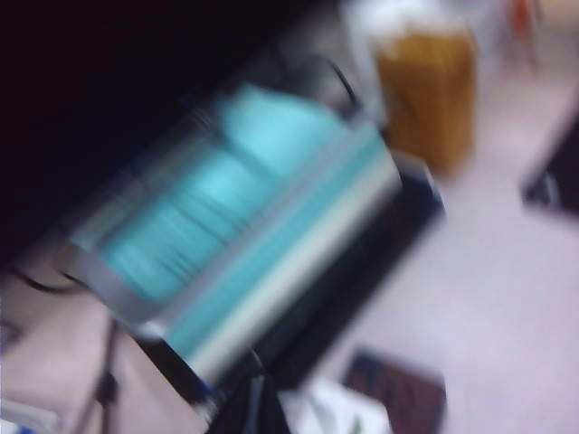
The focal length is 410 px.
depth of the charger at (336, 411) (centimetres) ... 23
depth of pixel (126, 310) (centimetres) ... 32
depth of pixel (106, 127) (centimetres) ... 26
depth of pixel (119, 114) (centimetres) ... 26
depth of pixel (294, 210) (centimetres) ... 35
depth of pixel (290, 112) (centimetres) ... 44
